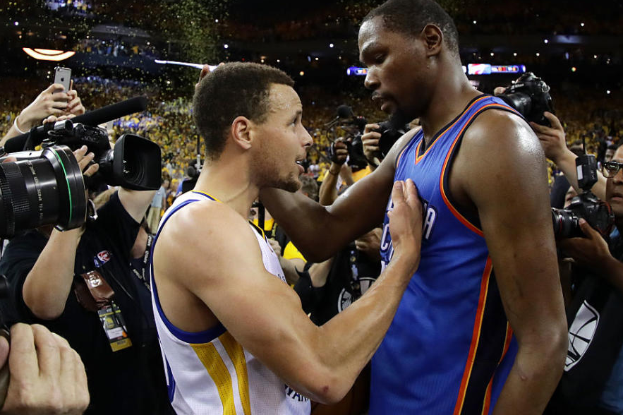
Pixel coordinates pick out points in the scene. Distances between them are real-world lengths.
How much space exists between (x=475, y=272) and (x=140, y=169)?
1.14 meters

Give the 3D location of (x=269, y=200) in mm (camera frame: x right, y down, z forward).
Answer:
(-164, -26, 1985)

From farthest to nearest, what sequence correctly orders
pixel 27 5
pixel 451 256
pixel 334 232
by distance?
pixel 27 5 > pixel 334 232 > pixel 451 256

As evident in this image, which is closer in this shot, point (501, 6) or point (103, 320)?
point (103, 320)

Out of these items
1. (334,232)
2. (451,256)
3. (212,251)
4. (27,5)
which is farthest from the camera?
(27,5)

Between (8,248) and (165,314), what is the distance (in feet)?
4.00

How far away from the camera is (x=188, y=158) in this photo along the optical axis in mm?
16658

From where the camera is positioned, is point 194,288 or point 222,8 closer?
point 194,288

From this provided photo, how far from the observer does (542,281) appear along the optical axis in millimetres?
1305

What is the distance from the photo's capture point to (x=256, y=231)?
168cm

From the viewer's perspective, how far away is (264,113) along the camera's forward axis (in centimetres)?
155

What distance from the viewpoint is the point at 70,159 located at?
3.20 feet

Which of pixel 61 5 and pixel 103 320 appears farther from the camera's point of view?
pixel 61 5

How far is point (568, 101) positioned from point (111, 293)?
20.7 m

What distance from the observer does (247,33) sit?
68.0 feet

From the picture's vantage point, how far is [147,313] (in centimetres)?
234

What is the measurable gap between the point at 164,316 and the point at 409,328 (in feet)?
2.38

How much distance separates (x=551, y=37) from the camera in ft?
63.2

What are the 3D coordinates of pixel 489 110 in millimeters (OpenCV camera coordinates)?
(513, -280, 1475)

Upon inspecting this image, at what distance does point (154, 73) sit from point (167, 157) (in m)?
8.23

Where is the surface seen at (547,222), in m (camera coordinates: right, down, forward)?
(0.61, 0.04, 1.33)

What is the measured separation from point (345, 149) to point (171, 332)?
6.93 feet

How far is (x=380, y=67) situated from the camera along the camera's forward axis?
1.67 metres
